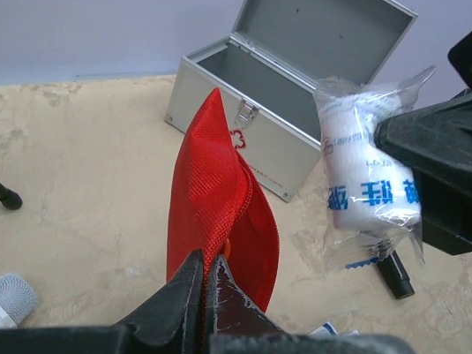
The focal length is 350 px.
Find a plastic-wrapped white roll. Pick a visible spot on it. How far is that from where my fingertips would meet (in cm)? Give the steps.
Where the fingertips would meet: at (207, 261), depth ≈ 14.8 cm
Plastic-wrapped white roll: at (374, 198), depth ≈ 12.5 cm
Forward = object depth - fingertip depth = 12.5 - 14.8 = -2.3 cm
Right of the fingertips ≈ 6.2 cm
Down from the fingertips ≈ -2.7 cm
Total distance = √(forward² + right² + down²) = √((-2.3)² + 6.2² + (-2.7)²) = 7.1 cm
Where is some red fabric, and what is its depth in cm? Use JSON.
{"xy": [217, 204], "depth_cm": 14.2}
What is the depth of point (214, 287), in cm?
10.3
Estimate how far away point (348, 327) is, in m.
0.445
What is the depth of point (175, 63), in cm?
71.4
